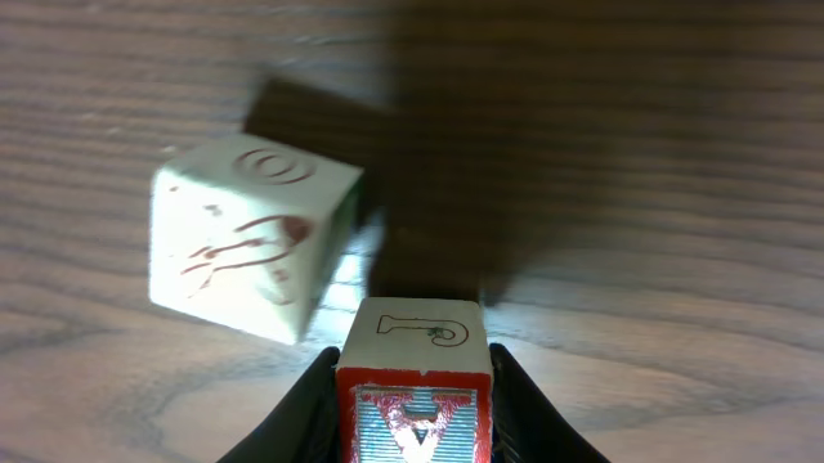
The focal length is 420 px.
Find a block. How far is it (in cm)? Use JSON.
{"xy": [255, 199], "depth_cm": 7.3}
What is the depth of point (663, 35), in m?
0.08
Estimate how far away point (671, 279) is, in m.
0.10
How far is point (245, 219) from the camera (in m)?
0.07
